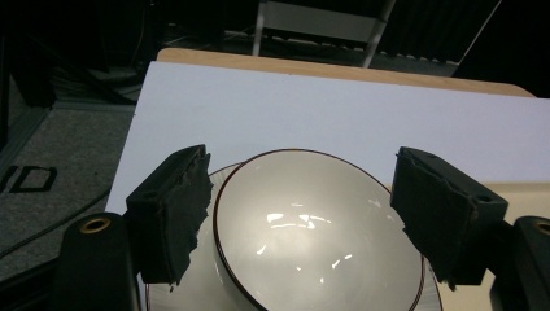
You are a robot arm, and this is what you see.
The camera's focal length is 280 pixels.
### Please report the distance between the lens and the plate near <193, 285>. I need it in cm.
I'd estimate 18.0 cm.

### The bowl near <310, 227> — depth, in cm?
Roughly 22.4 cm from the viewpoint.

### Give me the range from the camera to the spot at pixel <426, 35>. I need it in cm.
Close to 227.7 cm.

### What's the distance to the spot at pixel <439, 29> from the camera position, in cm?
I'd estimate 224.7 cm.

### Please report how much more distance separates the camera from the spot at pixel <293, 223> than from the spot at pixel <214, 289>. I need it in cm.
The spot at pixel <293, 223> is 4.1 cm farther back.

